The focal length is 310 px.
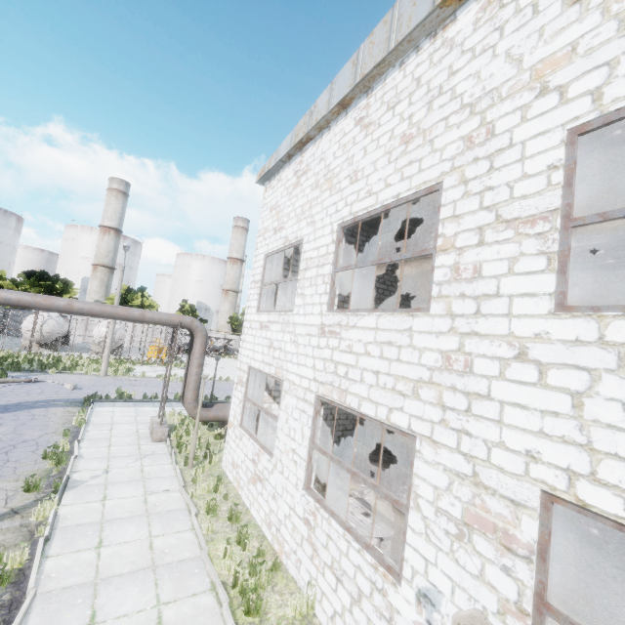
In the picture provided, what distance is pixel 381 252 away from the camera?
1532 cm

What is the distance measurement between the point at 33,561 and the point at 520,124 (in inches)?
446

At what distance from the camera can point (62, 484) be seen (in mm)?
8750

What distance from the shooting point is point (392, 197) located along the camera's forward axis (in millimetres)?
5934

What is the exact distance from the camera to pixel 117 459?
435 inches

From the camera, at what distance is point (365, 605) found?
4.95 metres

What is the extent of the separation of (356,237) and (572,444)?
40.7ft

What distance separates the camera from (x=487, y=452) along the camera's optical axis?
3764 mm

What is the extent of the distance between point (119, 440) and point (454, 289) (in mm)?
13904

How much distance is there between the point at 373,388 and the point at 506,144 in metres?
4.14

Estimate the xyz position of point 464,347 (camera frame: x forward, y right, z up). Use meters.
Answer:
(4.23, 2.05, -0.47)

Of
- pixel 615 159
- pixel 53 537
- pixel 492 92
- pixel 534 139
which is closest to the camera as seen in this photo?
pixel 534 139

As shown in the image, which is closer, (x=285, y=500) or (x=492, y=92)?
(x=492, y=92)

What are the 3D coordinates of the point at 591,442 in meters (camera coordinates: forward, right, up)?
(2.98, 2.66, -1.25)

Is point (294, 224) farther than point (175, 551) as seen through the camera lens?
Yes

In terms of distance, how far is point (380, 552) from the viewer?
5070mm

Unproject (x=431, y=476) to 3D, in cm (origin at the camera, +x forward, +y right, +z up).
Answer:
(434, 165, -227)

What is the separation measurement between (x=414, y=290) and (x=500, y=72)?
12637 mm

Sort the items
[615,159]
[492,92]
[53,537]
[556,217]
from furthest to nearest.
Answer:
[615,159]
[53,537]
[492,92]
[556,217]

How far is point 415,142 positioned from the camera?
18.5ft

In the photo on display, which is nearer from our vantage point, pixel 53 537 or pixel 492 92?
pixel 492 92

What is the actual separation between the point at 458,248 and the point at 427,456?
3021 mm

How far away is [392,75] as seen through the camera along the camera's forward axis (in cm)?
653
